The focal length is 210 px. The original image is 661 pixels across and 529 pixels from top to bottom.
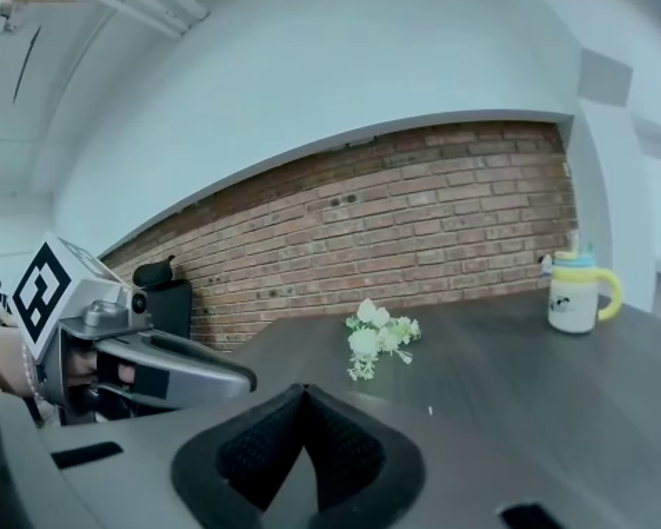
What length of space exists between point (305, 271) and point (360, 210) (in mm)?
357

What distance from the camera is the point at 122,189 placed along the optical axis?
1.064 m

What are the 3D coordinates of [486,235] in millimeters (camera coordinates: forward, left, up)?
(760, -629, 127)

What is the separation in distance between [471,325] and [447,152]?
676mm

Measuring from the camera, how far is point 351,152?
84.9 cm

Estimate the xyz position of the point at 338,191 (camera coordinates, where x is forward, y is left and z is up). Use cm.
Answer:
(87.7, -3.8, 31.1)

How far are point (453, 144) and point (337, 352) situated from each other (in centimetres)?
89.9

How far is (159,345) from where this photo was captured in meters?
0.122

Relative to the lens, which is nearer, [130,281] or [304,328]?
[304,328]

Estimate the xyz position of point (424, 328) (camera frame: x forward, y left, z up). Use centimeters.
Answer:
(52.4, -25.3, -16.4)

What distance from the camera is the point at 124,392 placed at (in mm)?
75

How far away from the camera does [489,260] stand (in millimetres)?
764

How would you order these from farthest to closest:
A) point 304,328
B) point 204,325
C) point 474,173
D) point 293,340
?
point 204,325 > point 474,173 > point 304,328 > point 293,340

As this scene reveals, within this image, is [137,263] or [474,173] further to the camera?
[137,263]

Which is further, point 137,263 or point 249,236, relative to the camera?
point 137,263

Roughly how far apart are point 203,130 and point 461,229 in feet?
4.150

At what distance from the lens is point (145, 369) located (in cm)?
8.2

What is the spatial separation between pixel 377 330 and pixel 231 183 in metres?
0.922

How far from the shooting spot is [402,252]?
33.21 inches

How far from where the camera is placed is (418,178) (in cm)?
80.3

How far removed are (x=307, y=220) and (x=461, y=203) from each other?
64.4 cm

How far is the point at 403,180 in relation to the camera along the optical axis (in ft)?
2.678

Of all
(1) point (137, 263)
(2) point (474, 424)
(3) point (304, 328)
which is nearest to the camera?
(2) point (474, 424)
